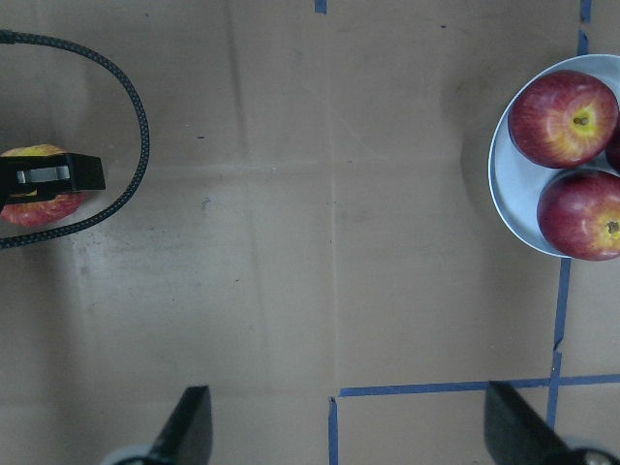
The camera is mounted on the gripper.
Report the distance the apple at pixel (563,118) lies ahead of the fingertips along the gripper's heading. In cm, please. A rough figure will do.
20 centimetres
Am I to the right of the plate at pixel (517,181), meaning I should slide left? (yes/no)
no
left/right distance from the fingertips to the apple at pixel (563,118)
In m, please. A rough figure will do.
right by 0.18 metres
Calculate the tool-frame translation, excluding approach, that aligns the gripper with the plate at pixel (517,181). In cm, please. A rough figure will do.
right by 18 centimetres, then up by 8 centimetres
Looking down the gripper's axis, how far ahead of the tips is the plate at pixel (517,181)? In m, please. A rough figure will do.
0.27 metres
